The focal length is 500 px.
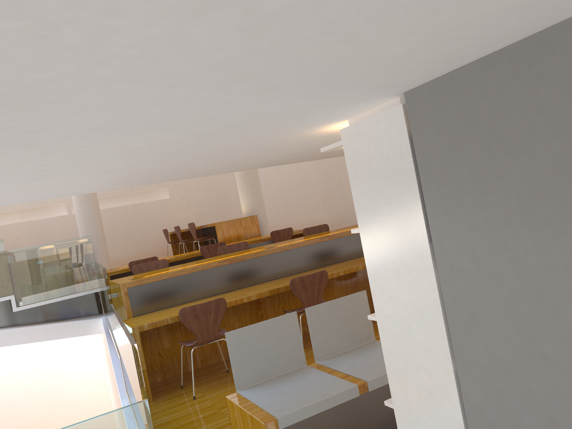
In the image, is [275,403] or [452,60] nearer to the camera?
[452,60]

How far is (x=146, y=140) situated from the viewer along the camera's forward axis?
1.45m

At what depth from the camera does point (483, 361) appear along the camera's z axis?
139 cm

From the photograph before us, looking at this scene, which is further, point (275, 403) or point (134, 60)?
point (275, 403)

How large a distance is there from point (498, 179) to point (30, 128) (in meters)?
1.10

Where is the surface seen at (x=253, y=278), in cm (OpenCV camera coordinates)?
(-32, 64, 492)

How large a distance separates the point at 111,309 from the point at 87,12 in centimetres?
372

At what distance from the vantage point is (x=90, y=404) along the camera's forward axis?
34.0 feet

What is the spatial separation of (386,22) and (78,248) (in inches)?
278

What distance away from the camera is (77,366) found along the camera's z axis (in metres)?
10.3

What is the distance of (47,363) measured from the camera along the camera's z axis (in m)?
10.1

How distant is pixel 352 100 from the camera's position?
1.45 meters

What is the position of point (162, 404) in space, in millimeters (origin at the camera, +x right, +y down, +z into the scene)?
(-940, 1447, 3781)

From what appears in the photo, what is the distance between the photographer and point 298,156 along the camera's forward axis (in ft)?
8.86

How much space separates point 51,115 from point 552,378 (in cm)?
129

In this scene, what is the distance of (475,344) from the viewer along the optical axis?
4.62 feet

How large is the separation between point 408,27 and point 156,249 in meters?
10.9

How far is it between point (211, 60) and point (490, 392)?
1171 millimetres

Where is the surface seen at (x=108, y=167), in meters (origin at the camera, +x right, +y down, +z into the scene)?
(-0.65, -0.17, 1.81)

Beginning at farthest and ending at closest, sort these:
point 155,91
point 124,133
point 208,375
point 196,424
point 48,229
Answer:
point 48,229, point 208,375, point 196,424, point 124,133, point 155,91

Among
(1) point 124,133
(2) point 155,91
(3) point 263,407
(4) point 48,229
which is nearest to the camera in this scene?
(2) point 155,91

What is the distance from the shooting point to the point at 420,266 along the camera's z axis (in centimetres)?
156
